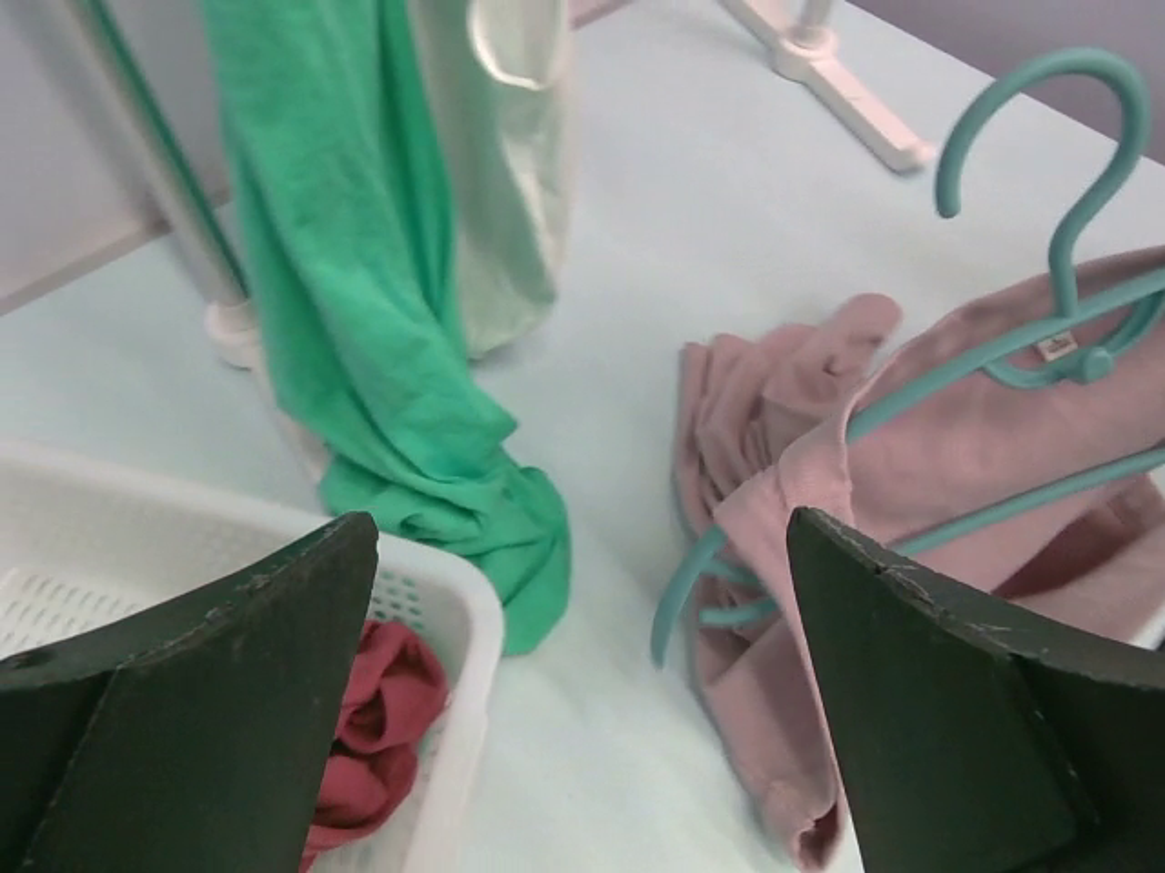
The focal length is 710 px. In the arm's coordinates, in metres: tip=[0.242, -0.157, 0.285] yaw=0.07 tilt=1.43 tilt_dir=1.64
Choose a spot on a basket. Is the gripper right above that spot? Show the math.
Basket: at (102, 541)
Going straight down, the gripper lands at: (580, 742)
Error right in the picture ≈ -0.262 m
Error up in the picture ≈ 0.095 m
Picture right, in the arm's axes = (cos(yaw), sin(yaw)) = (cos(0.07), sin(0.07)) = (0.998, 0.070)
Picture up, in the arm's axes = (-sin(yaw), cos(yaw)) = (-0.070, 0.998)
Move = error right · picture right + error up · picture up = -0.262 · (0.998, 0.070) + 0.095 · (-0.070, 0.998) = (-0.268, 0.076) m
Goal = tip + move = (0.242, -0.157) + (-0.268, 0.076) = (-0.026, -0.081) m
Length of the move = √((-0.268)² + 0.076²) = 0.279 m
Lined up (within 0.02 m)? 0.279 ≥ 0.02, so no
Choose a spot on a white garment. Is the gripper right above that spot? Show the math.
White garment: at (496, 55)
Going straight down, the gripper lands at: (580, 742)
Error right in the picture ≈ -0.043 m
Error up in the picture ≈ 0.280 m
Picture right, in the arm's axes = (cos(yaw), sin(yaw)) = (cos(0.07), sin(0.07)) = (0.998, 0.070)
Picture up, in the arm's axes = (-sin(yaw), cos(yaw)) = (-0.070, 0.998)
Move = error right · picture right + error up · picture up = -0.043 · (0.998, 0.070) + 0.280 · (-0.070, 0.998) = (-0.063, 0.276) m
Goal = tip + move = (0.242, -0.157) + (-0.063, 0.276) = (0.179, 0.119) m
Length of the move = √((-0.063)² + 0.276²) = 0.283 m
Lined up (within 0.02 m)? 0.283 ≥ 0.02, so no
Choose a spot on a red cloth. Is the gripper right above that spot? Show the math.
Red cloth: at (397, 690)
Going straight down, the gripper lands at: (580, 742)
Error right in the picture ≈ -0.085 m
Error up in the picture ≈ 0.012 m
Picture right, in the arm's axes = (cos(yaw), sin(yaw)) = (cos(0.07), sin(0.07)) = (0.998, 0.070)
Picture up, in the arm's axes = (-sin(yaw), cos(yaw)) = (-0.070, 0.998)
Move = error right · picture right + error up · picture up = -0.085 · (0.998, 0.070) + 0.012 · (-0.070, 0.998) = (-0.086, 0.006) m
Goal = tip + move = (0.242, -0.157) + (-0.086, 0.006) = (0.156, -0.151) m
Length of the move = √((-0.086)² + 0.006²) = 0.086 m
Lined up (within 0.02 m)? 0.086 ≥ 0.02, so no
